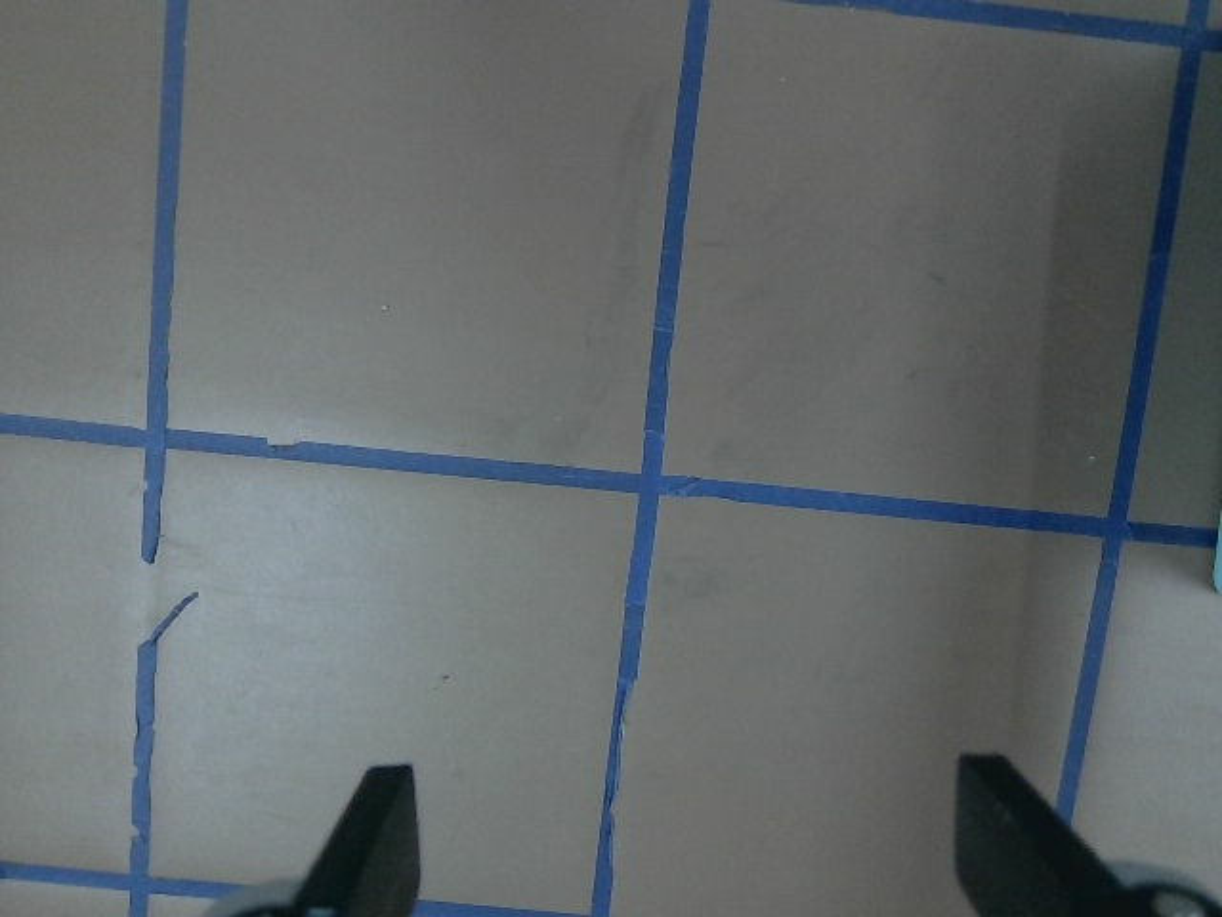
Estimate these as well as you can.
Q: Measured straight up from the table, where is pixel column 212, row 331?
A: ~0 millimetres
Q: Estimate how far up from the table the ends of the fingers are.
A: ~292 millimetres
